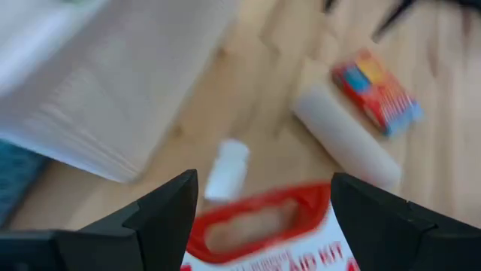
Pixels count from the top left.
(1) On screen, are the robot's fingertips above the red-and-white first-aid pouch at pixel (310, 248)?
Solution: Yes.
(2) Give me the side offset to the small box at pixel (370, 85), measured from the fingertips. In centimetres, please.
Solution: Right 18.1 cm.
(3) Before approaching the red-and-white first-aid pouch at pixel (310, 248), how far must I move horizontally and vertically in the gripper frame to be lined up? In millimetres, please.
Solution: Right 54 mm, down 123 mm.
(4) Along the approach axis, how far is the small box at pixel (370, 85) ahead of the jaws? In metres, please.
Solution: Approx. 0.274 m.
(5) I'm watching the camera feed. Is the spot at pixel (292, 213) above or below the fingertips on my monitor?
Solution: Below.
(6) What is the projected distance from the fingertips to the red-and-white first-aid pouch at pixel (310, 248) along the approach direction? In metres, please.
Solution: Approx. 0.086 m.
